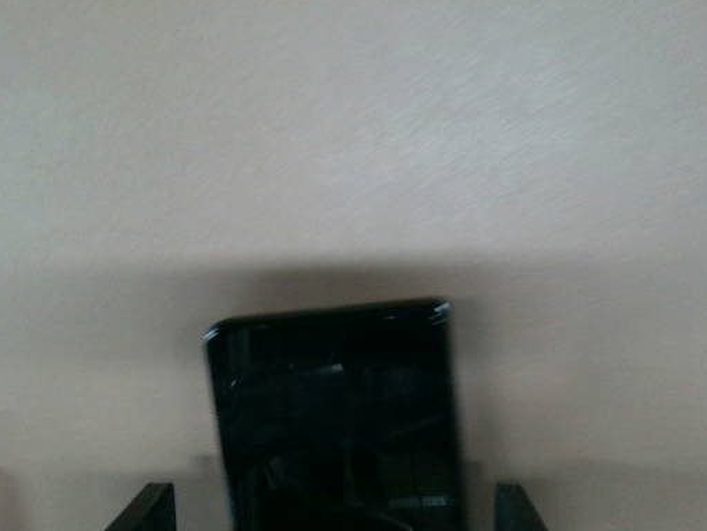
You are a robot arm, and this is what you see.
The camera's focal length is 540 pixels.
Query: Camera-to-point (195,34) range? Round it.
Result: Estimated at 16 cm.
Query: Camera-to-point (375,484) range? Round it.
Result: Estimated at 15 cm.
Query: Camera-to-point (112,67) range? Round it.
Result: Estimated at 16 cm.
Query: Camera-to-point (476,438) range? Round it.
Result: Estimated at 16 cm.
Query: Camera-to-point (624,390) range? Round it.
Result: Estimated at 15 cm.
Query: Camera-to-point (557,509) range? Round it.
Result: Estimated at 16 cm.
